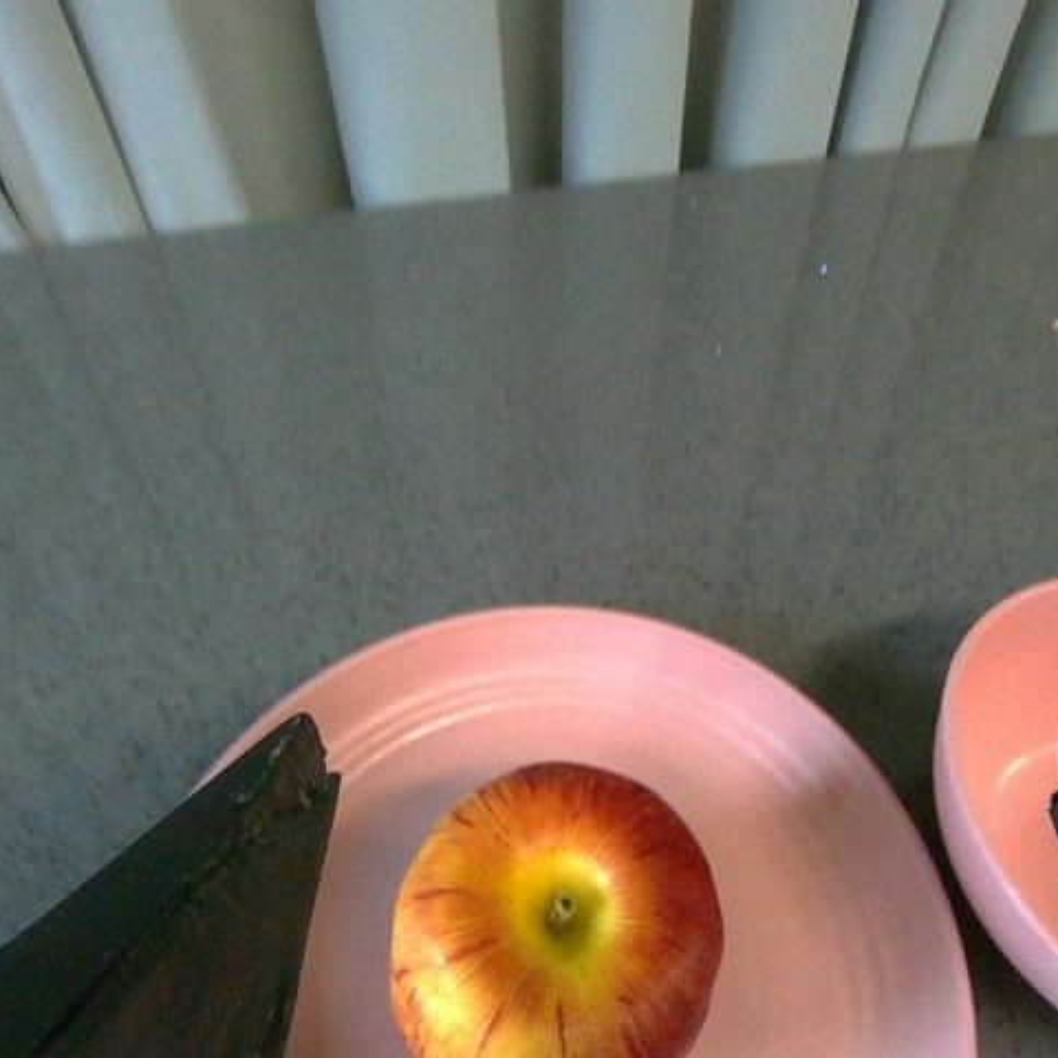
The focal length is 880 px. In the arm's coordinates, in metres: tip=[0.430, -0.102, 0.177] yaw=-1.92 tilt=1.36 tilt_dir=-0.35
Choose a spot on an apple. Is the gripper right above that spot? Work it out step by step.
Apple: at (556, 924)
Going straight down, the gripper lands at: (621, 1006)
Error right in the picture ≈ -0.013 m
Error up in the picture ≈ 0.015 m
Picture right, in the arm's axes = (cos(yaw), sin(yaw)) = (cos(-1.92), sin(-1.92)) = (-0.342, -0.940)
Picture up, in the arm's axes = (-sin(yaw), cos(yaw)) = (0.940, -0.342)
Move = error right * picture right + error up * picture up = -0.013 * (-0.342, -0.940) + 0.015 * (0.940, -0.342) = (0.019, 0.007) m
Goal = tip + move = (0.430, -0.102) + (0.019, 0.007) = (0.449, -0.095) m
Length of the move = sqrt(0.019^2 + 0.007^2) = 0.02025 m
Lined up (within 0.02 m)? 0.02025 >= 0.02, so no
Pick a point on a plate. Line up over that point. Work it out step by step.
Plate: at (845, 957)
Going straight down, the gripper lands at: (621, 1006)
Error right in the picture ≈ 0.061 m
Error up in the picture ≈ 0.034 m
Picture right, in the arm's axes = (cos(yaw), sin(yaw)) = (cos(-1.92), sin(-1.92)) = (-0.342, -0.940)
Picture up, in the arm's axes = (-sin(yaw), cos(yaw)) = (0.940, -0.342)
Move = error right * picture right + error up * picture up = 0.061 * (-0.342, -0.940) + 0.034 * (0.940, -0.342) = (0.011, -0.069) m
Goal = tip + move = (0.430, -0.102) + (0.011, -0.069) = (0.441, -0.171) m
Length of the move = sqrt(0.011^2 + (-0.069)^2) = 0.070 m
Already lined up (within 0.02 m)? 0.070 >= 0.02, so no
